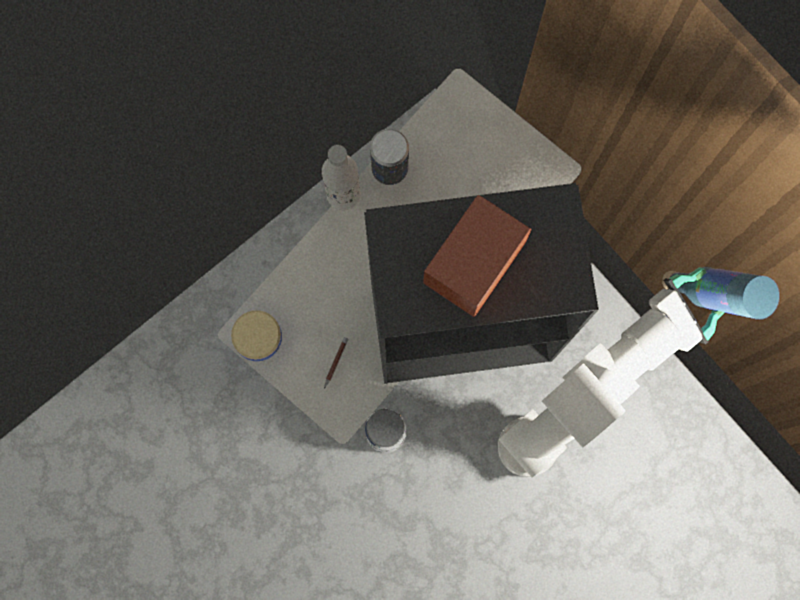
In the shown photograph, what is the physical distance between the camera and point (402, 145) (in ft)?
6.733

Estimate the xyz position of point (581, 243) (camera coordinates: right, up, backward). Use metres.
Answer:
(0.244, 0.076, -1.633)

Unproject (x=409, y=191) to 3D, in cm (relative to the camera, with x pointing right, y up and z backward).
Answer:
(1.7, 19.3, -216.3)

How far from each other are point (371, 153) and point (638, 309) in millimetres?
1141

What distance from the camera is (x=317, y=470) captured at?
2.072 m

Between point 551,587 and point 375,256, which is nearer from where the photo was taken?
point 375,256

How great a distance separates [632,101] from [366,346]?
691 mm

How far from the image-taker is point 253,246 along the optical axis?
84.48 inches

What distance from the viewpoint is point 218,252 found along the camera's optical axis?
2.989 m

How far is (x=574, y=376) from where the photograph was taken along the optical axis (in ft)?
5.220

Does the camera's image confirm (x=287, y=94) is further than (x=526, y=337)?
Yes

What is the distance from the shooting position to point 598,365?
5.672 ft

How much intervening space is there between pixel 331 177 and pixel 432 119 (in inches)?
11.13

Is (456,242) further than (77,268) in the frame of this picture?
No

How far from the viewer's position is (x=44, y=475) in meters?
2.069

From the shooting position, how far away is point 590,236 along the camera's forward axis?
9.841 feet

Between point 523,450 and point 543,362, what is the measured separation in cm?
21.3

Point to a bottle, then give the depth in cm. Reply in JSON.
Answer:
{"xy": [731, 292], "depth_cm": 171.7}
